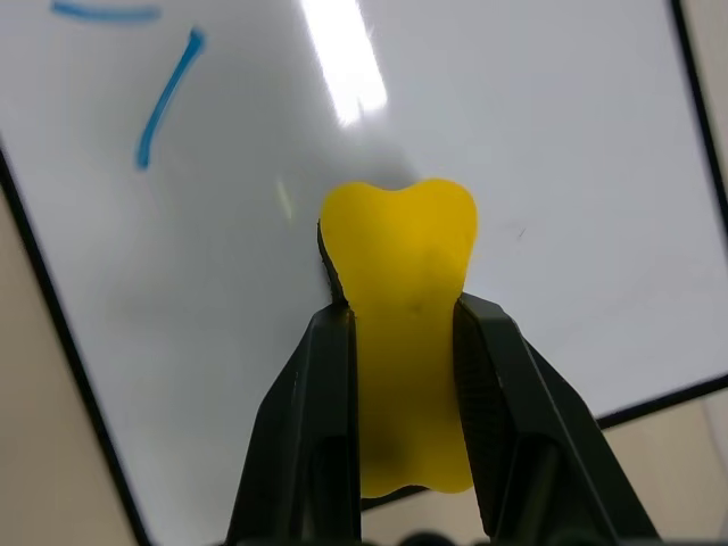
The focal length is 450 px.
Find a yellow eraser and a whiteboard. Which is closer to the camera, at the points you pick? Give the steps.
Yellow eraser: pixel (398, 247), depth ≈ 9.0 cm
Whiteboard: pixel (453, 96), depth ≈ 12.8 cm
Depths: 9.0 < 12.8
Closer to the camera: yellow eraser
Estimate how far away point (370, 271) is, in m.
0.089
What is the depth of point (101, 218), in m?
0.122
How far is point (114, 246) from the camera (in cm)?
12.3
